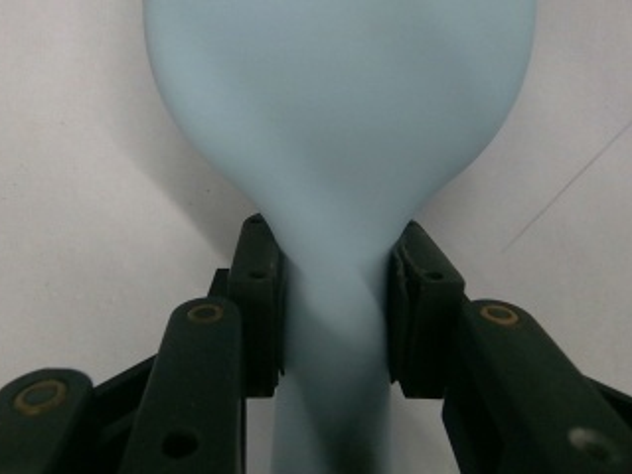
Q: is the point at x=526, y=160 closer than 22 centimeters to the camera
Yes or no?
A: yes
Q: depth check: the hairbrush at x=340, y=109 beyond the point at x=585, y=245? Yes or no?
A: no
Q: Check whether the point at x=64, y=147 lies at a greater depth than the point at x=263, y=271. Yes or no?
A: yes
